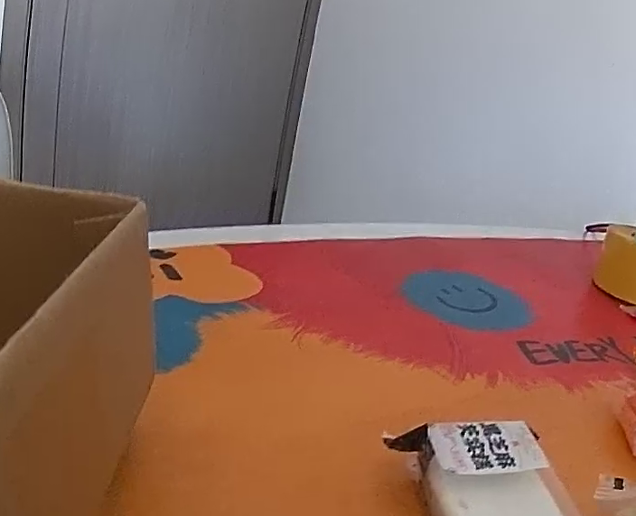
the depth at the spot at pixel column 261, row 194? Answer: 7.0 ft
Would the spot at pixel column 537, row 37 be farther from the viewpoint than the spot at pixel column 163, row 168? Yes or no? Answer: no
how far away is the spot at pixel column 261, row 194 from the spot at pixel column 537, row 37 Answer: 3.8 ft
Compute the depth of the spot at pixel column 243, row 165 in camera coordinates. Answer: 6.8 ft
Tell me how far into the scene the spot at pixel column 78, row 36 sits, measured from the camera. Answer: 5.5 ft
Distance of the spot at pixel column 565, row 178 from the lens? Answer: 3.7 ft
